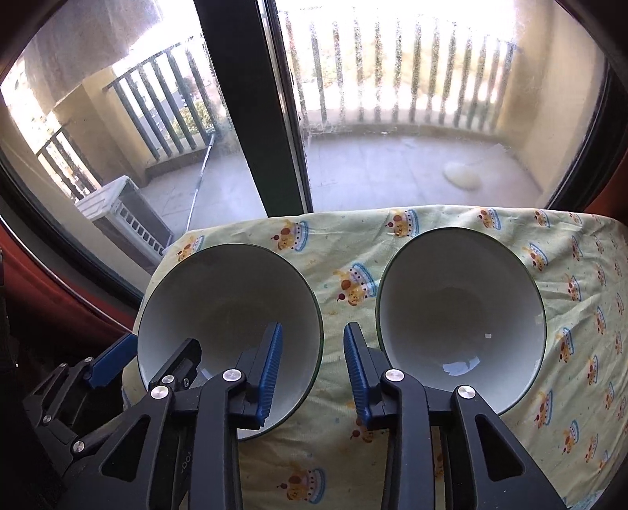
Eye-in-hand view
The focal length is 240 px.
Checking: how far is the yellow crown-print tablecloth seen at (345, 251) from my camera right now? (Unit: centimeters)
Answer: Close to 22.5 centimetres.
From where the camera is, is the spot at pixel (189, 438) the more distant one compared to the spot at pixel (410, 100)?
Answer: No.
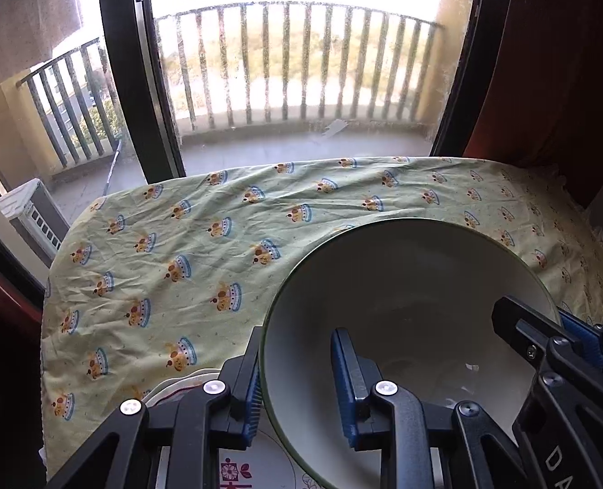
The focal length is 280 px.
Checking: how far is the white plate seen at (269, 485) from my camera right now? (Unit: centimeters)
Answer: Close to 17.1 centimetres.
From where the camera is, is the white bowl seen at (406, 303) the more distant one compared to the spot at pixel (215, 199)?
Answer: No.
